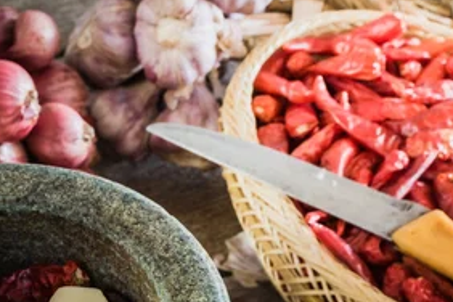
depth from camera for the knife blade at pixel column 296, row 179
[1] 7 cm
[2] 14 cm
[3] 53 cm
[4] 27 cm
[3]

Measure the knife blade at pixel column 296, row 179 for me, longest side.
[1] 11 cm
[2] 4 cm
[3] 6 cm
[1]

